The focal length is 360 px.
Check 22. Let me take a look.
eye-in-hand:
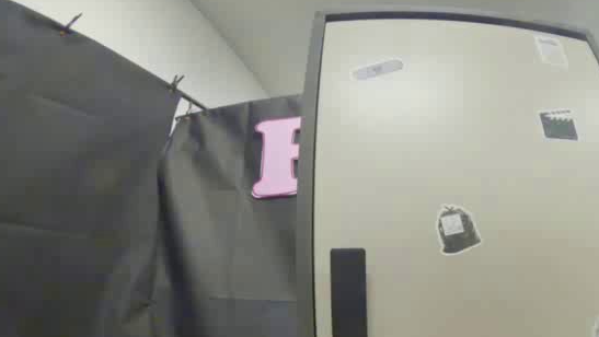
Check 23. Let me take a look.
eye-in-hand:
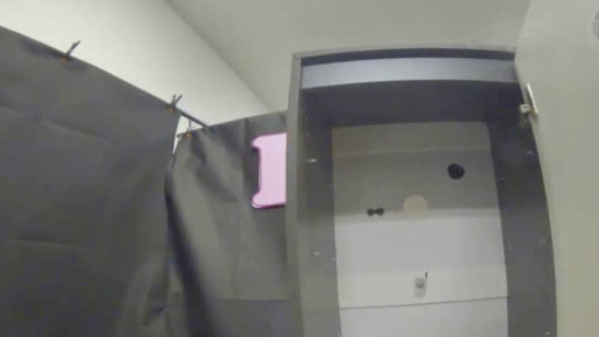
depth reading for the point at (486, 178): 75.4 cm.
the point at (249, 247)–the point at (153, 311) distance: 44.6 cm.
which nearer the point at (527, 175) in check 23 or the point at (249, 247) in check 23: The point at (527, 175) in check 23.
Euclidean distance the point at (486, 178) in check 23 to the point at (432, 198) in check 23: 15.1 cm.
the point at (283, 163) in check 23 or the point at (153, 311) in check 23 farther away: The point at (283, 163) in check 23.
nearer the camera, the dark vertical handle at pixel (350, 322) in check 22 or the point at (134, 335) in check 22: The dark vertical handle at pixel (350, 322) in check 22.
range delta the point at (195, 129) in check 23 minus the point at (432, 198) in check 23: 90.8 cm.
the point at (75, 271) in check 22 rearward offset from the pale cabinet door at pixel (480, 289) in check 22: 56.7 cm.
